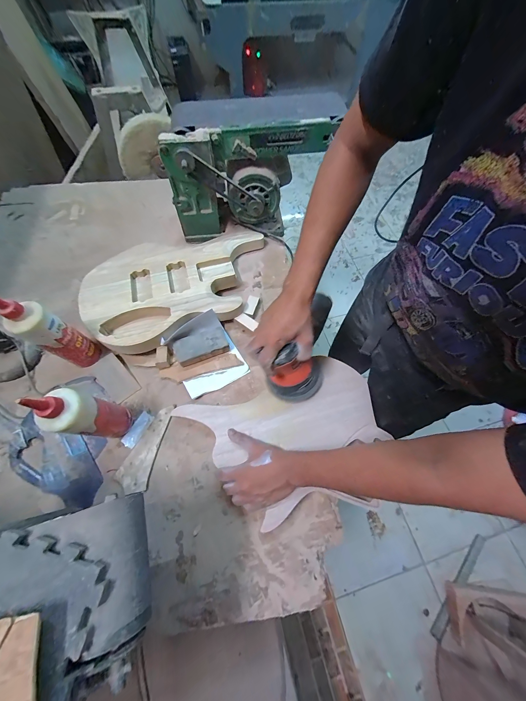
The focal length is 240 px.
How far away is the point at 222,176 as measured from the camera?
1.953ft

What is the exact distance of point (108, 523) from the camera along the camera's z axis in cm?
24.8

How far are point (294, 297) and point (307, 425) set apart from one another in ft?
0.851

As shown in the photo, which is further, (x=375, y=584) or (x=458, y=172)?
(x=375, y=584)

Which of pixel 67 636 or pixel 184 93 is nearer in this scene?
pixel 67 636

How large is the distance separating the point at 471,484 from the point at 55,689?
1.260 ft

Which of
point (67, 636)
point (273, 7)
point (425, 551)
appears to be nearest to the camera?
point (67, 636)

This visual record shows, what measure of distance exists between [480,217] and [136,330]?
24.56 inches

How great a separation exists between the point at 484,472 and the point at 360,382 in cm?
30.2

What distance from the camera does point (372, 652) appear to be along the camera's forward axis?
0.889 meters

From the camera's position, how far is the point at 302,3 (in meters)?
1.671

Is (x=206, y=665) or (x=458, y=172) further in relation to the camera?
(x=206, y=665)

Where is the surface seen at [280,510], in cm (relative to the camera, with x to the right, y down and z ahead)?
(3.1, 28.1, 42.9)

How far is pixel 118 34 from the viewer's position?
42.54 inches

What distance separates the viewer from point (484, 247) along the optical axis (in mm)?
220

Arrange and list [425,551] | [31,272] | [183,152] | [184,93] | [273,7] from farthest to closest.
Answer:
[184,93] → [273,7] → [425,551] → [31,272] → [183,152]

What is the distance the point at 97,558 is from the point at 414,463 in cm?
33.7

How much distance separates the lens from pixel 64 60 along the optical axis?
5.500 feet

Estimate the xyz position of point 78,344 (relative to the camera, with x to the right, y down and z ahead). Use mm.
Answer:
(-392, -12, 519)

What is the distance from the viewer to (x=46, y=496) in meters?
0.466

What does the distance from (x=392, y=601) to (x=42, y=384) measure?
1.403 meters

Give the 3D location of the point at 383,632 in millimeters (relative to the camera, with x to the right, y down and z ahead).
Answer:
(451, 1055, 915)

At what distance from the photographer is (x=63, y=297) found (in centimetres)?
64.2
